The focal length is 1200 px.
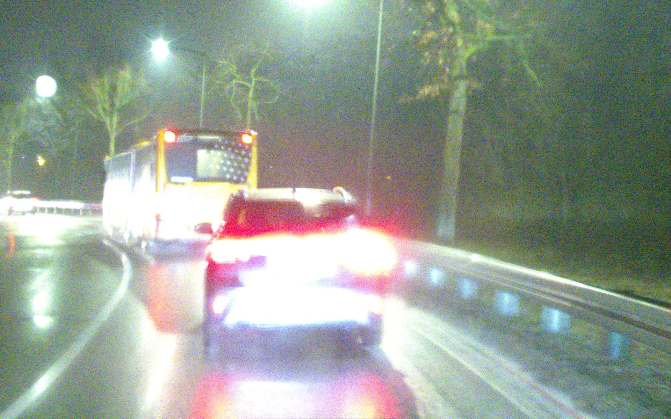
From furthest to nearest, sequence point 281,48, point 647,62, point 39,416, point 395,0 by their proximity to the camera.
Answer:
point 281,48 → point 647,62 → point 395,0 → point 39,416

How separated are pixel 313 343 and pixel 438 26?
10996mm

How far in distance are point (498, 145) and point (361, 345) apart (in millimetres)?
22644

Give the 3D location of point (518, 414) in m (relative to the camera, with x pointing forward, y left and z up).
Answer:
(8.34, -1.29, -1.45)

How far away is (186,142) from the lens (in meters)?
28.5

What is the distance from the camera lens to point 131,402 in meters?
8.66

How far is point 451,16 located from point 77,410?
12.1 meters

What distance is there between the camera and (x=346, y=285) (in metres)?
10.5

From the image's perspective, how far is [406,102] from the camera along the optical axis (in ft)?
69.9

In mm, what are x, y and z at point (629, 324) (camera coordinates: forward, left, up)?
(9291, -2296, -920)

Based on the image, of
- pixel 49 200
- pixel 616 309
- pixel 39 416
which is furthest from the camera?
pixel 49 200

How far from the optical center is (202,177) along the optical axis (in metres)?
28.6

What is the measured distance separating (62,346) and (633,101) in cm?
2212

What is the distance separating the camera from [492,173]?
1331 inches

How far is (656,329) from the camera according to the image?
336 inches

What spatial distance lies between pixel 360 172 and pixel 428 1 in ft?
32.9

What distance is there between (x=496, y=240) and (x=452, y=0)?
15520 mm

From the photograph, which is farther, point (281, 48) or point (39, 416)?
point (281, 48)

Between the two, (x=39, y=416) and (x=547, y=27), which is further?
(x=547, y=27)

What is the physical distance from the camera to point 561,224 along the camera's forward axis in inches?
1245

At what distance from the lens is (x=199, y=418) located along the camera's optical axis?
8204 mm

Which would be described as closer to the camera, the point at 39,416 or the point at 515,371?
the point at 39,416

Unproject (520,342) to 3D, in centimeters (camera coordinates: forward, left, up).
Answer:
(1166, -183, -133)
